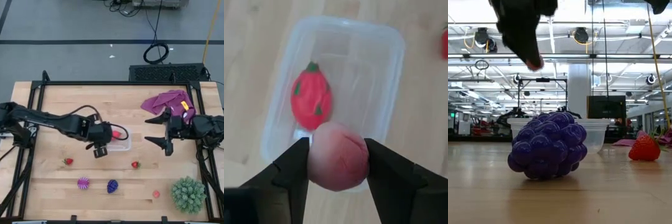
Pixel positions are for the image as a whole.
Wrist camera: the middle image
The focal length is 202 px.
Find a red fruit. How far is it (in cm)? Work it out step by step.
Position in the image: (311, 99)
Edge pixels: (291, 107), (329, 86)
Apparent span = sqrt((329 - 291)**2 + (107 - 86)**2) = 43 px
Physical span ~ 4.8 cm
Distance from the camera = focal length * physical span / apparent span = 202 * 4.8 / 43 = 22.5 cm
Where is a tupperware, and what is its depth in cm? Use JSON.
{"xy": [384, 75], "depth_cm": 25.2}
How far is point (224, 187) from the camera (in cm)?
26.4
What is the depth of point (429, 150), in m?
0.236
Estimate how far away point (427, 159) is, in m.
0.235
